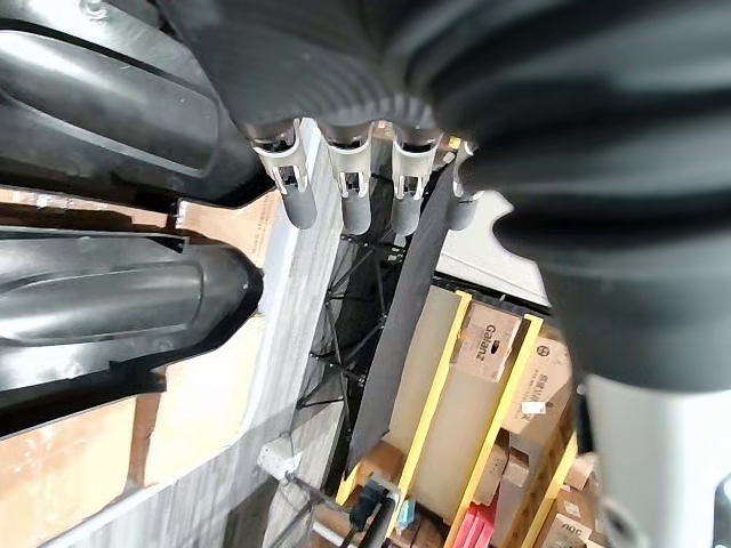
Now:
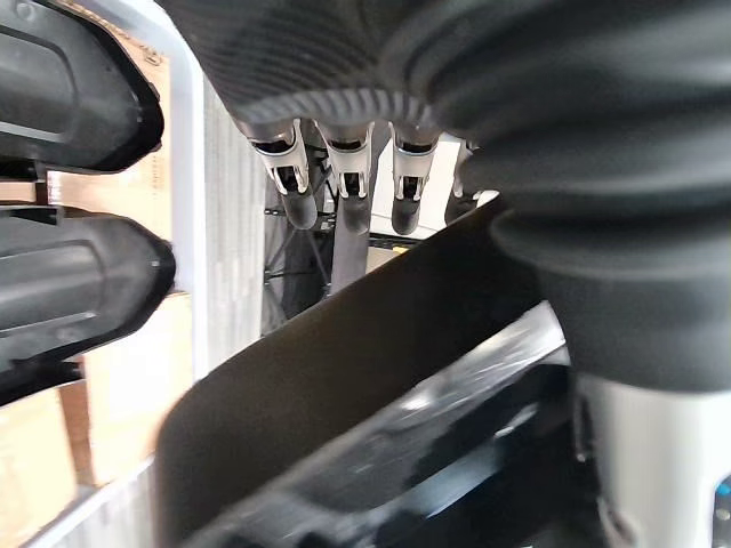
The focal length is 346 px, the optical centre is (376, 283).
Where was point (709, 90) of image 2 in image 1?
on the gripper
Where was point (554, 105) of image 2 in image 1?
on the gripper
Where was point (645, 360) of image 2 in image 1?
on the gripper
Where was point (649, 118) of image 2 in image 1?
on the gripper
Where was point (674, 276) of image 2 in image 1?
on the gripper
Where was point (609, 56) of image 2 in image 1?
on the gripper
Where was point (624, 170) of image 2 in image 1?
on the gripper
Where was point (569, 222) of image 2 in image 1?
on the gripper
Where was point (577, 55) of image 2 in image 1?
on the gripper
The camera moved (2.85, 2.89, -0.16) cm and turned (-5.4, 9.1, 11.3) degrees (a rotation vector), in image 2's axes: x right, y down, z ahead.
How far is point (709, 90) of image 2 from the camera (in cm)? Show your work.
Same point in image 1: it moves with the camera, so can't triangulate
Depth ≈ 4.2 cm
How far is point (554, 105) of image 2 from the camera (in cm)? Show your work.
Same point in image 1: it moves with the camera, so can't triangulate
Depth ≈ 5.0 cm
